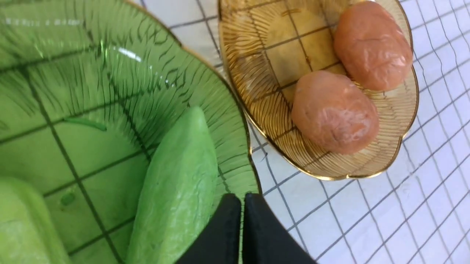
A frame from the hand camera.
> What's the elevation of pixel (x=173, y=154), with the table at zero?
4.0 centimeters
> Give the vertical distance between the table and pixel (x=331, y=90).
5.4 centimeters
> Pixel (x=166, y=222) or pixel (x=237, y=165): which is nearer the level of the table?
pixel (x=237, y=165)
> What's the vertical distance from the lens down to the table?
24.1 centimeters
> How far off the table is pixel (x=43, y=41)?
2.2 centimeters
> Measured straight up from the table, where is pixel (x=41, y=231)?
4.0 centimeters
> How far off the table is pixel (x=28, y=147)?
0.0 centimeters
